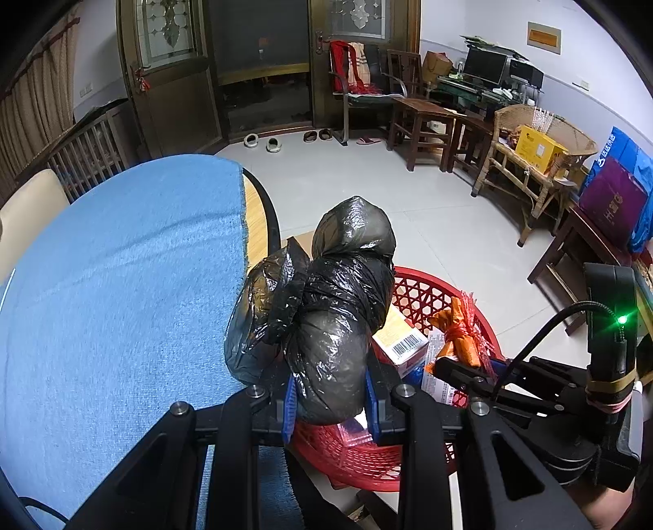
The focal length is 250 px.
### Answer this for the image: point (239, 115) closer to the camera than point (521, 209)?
Nope

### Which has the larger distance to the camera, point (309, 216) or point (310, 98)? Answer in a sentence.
Of point (309, 216) and point (310, 98), the one sitting further away is point (310, 98).

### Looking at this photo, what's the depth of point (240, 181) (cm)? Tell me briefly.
Point (240, 181) appears at a camera distance of 37 cm.

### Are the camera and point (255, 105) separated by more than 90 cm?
Yep

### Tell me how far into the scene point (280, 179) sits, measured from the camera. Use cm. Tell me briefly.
The image puts point (280, 179) at a depth of 159 cm.

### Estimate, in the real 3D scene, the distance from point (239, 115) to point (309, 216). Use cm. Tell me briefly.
The straight-line distance between point (239, 115) and point (309, 216) is 180 cm.

